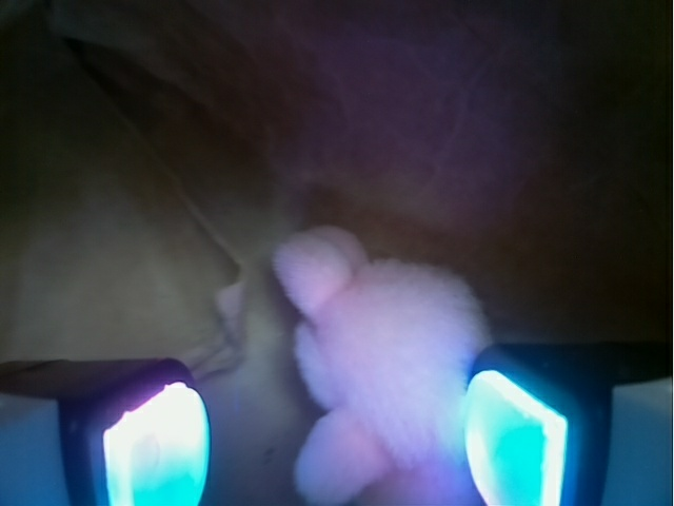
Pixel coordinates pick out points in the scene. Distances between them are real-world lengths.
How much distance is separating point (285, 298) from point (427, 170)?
5.1cm

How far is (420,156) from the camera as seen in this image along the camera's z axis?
0.094 metres

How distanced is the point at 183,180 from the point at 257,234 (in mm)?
25

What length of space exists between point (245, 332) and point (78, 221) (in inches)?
1.98

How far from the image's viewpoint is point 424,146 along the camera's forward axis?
3.72 inches

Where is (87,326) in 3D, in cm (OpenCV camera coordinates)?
(-5.4, 1.6, 7.8)

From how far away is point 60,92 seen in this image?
9.1cm

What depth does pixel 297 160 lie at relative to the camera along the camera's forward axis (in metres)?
0.096

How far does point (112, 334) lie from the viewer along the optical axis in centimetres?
7.9

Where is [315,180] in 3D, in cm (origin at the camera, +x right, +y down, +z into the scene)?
(-0.1, -2.1, 9.6)

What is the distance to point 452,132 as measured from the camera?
0.309 ft

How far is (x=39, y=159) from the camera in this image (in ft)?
0.280

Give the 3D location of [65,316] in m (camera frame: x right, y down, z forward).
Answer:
(-0.059, 0.014, 0.077)

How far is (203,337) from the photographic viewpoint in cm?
8.5

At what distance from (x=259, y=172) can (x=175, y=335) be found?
4.8 centimetres

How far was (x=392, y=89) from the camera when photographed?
95 mm

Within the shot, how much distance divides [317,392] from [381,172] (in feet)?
0.198
